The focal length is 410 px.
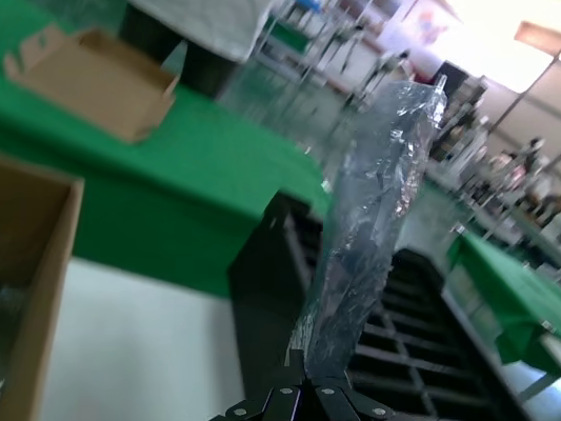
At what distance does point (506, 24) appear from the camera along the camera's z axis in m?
7.581

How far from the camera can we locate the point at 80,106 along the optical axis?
824 millimetres

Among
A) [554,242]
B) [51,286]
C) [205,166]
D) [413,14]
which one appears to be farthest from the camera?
[413,14]

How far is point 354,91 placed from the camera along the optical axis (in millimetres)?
8036

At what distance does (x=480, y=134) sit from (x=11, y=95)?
22.365 ft

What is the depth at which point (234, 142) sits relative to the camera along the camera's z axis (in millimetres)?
1174

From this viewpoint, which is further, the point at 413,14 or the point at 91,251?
the point at 413,14

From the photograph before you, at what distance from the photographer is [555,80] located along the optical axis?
7304mm

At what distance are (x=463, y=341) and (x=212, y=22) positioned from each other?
3.347ft

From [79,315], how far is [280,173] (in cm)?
80.9

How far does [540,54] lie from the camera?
7448mm

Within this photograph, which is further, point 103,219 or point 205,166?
point 205,166

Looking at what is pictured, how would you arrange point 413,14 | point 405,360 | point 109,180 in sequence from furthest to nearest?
point 413,14
point 109,180
point 405,360

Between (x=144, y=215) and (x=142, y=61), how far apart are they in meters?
0.516

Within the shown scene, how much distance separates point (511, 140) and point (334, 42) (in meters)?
3.843

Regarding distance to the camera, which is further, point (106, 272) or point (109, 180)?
point (109, 180)

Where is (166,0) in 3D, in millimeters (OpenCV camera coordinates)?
(-307, -567, 1116)

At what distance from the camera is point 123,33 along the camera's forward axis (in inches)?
47.71

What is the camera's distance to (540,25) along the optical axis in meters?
7.453

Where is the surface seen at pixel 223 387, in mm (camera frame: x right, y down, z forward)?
(-66, 207, 481)

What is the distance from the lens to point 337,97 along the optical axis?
26.464ft

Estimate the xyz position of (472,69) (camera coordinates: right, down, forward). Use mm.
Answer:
(3754, -2753, 8003)

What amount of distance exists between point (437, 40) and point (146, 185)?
8.279m
